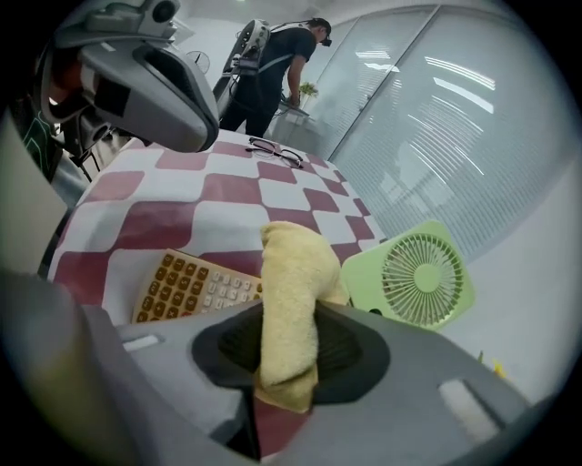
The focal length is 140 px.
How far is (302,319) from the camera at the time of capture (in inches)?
3.31

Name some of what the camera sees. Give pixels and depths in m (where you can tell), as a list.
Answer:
- tan calculator (192, 287): 0.088 m
- person (272, 63)
- folded yellow cloth (289, 300): 0.089 m

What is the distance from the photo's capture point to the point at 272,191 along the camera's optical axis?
0.224 metres

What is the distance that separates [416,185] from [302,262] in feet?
2.409

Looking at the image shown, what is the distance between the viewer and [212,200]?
161mm

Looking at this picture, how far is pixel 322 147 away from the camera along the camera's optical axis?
43.16 inches

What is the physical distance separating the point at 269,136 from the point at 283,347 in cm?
179.8

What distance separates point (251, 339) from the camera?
7.6 centimetres

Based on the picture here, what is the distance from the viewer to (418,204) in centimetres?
48.9

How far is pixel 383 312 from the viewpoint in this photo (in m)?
0.130

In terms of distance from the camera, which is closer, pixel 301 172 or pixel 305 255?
pixel 305 255

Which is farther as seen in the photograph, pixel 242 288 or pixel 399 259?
pixel 399 259

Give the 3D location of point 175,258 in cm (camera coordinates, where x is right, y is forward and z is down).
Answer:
(-9.7, 9.2, 2.3)

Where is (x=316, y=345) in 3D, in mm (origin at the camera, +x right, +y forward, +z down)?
(17, 81, 82)

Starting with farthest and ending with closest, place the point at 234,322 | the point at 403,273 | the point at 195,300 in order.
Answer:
the point at 403,273, the point at 195,300, the point at 234,322

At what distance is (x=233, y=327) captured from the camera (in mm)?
61

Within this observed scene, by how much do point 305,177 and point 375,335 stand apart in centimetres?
31.5

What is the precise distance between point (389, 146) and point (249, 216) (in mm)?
856
